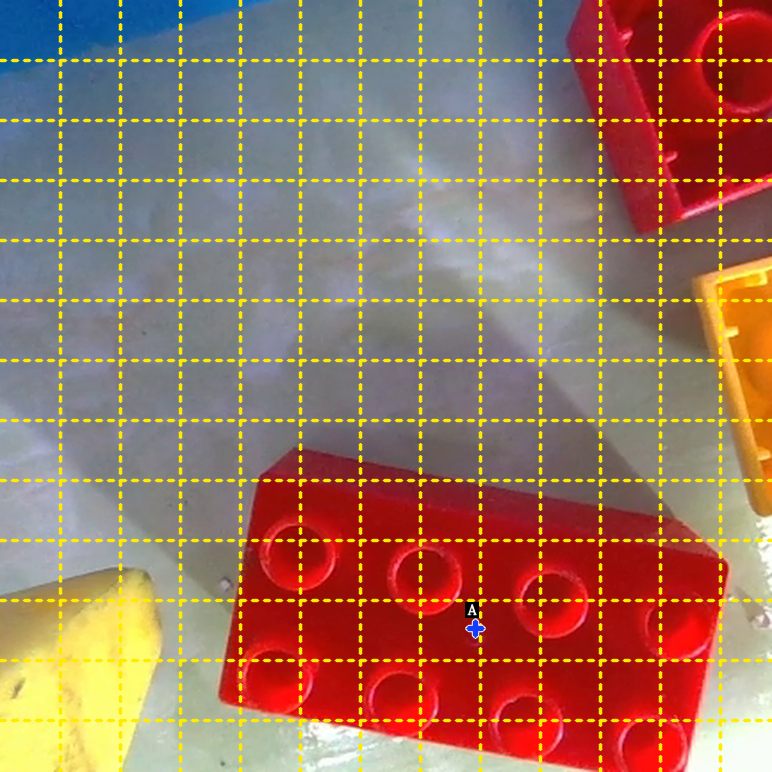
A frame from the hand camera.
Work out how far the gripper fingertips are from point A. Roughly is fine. Around 1cm
